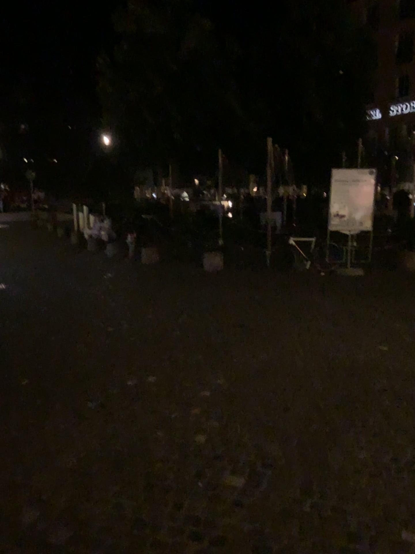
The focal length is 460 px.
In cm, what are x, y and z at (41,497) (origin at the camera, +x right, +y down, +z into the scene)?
(-95, 129, 265)

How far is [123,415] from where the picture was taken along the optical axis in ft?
12.1

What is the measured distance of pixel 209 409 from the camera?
374cm

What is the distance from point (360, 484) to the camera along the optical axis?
2.70m

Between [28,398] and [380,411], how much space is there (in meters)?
2.95

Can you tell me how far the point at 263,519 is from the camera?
2.41m

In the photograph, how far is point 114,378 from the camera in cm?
441

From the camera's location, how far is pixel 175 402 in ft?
12.7

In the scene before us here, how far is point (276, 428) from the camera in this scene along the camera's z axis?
3.37 metres

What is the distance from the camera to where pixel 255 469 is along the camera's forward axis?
2.87 m

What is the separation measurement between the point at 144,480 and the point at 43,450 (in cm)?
86

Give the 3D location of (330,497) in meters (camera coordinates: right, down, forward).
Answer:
(0.69, 1.26, 2.58)

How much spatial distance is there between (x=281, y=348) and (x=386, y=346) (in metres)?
1.10

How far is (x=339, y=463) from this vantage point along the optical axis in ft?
9.59

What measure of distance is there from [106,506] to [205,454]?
754 mm

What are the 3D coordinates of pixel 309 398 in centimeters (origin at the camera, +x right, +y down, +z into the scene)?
(85, 106, 385)
